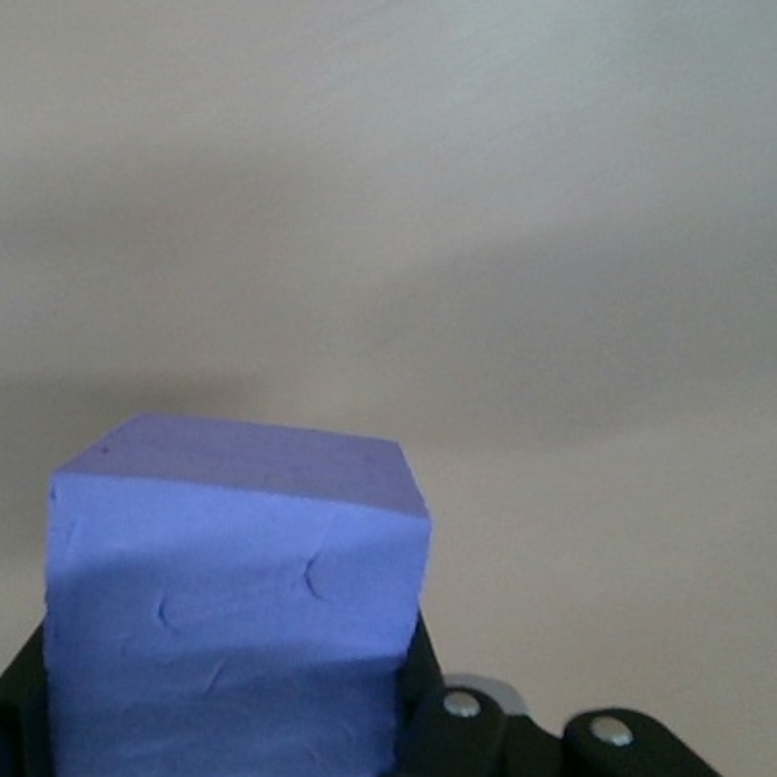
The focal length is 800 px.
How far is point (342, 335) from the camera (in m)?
0.280
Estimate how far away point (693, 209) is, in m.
0.270
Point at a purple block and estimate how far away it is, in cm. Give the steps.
Pixel: (236, 563)
Edges: (46, 624), (414, 624)
Apparent size = 414 − 46 = 368 px
True size ≈ 5.6 cm
Distance = focal length × true size ÷ apparent size = 800 × 5.6 ÷ 368 = 12.2 cm
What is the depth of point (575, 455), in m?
0.292
